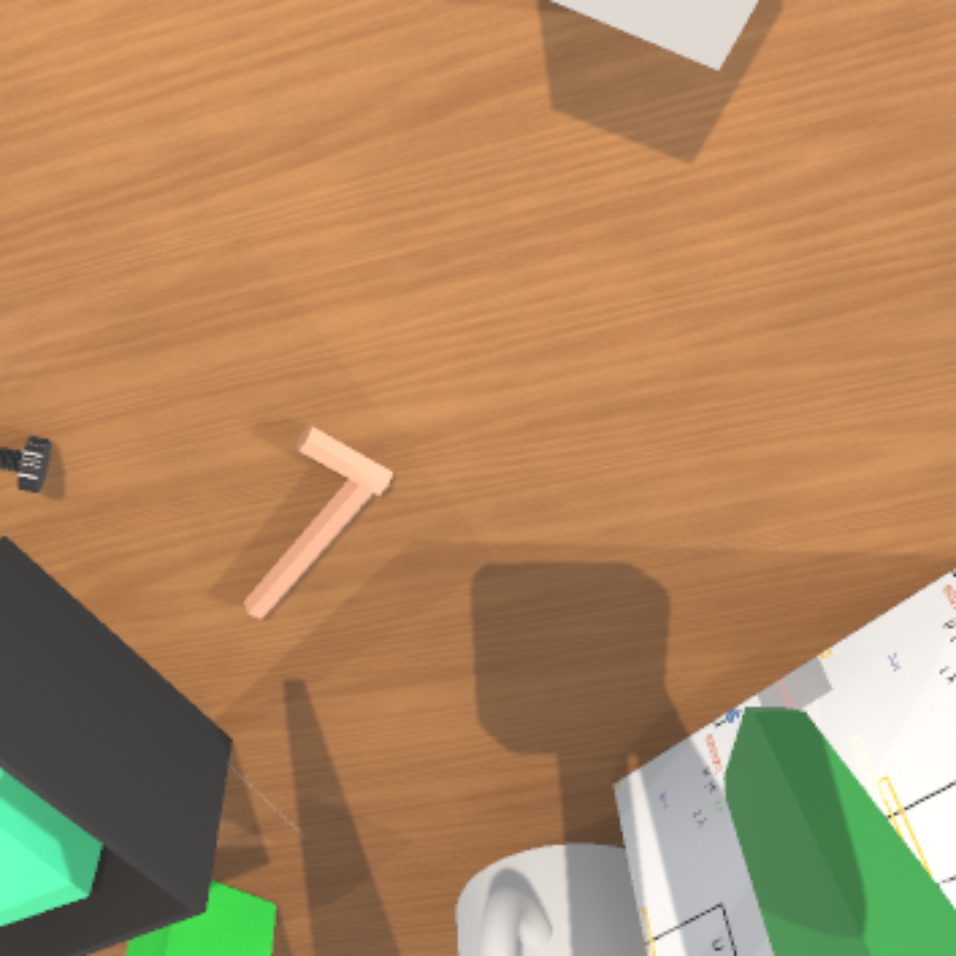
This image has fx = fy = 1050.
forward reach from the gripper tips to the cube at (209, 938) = 10.6cm
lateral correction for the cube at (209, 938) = left 4.2cm
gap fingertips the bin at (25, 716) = 14.5cm
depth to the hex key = 23.4cm
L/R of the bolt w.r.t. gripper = left
